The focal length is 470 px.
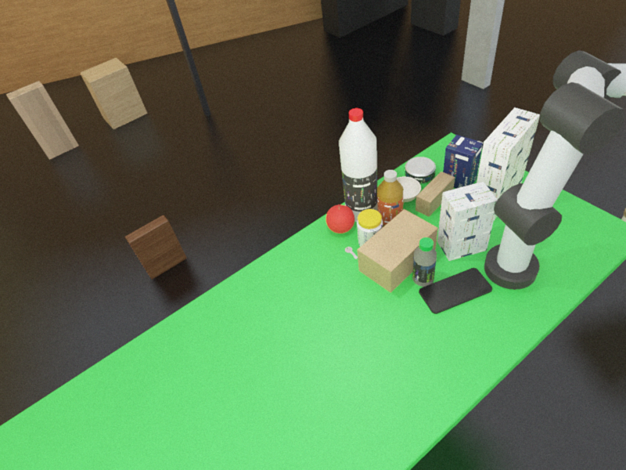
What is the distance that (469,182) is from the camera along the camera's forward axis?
1.262m

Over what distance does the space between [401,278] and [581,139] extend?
1.551 feet

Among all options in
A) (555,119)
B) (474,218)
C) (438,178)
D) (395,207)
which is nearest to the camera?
(555,119)

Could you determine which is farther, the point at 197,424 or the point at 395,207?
the point at 395,207

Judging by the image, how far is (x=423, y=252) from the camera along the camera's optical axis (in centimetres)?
101.4

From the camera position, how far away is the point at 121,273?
2.488 m

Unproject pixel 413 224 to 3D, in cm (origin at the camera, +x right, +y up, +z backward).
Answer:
(23.9, 2.5, -111.2)

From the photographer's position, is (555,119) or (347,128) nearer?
(555,119)

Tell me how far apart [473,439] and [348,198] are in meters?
1.112

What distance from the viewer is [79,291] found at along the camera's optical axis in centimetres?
243.9

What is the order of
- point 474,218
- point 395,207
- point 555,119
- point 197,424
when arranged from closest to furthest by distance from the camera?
1. point 555,119
2. point 197,424
3. point 474,218
4. point 395,207

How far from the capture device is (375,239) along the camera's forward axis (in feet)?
3.593

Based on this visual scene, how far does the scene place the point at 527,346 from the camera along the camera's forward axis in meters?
0.957

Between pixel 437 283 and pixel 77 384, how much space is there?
830mm

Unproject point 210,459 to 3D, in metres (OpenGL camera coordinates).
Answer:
(-0.194, -0.423, -0.881)

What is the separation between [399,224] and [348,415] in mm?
452

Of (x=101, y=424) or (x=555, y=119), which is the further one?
(x=101, y=424)

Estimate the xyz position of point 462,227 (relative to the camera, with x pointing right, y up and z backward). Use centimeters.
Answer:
(33.4, 1.7, -104.7)

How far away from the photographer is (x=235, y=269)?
94.96 inches

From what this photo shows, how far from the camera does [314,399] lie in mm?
936

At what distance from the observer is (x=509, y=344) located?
965mm

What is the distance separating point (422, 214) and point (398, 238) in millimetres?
190

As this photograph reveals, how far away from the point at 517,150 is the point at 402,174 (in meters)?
0.349
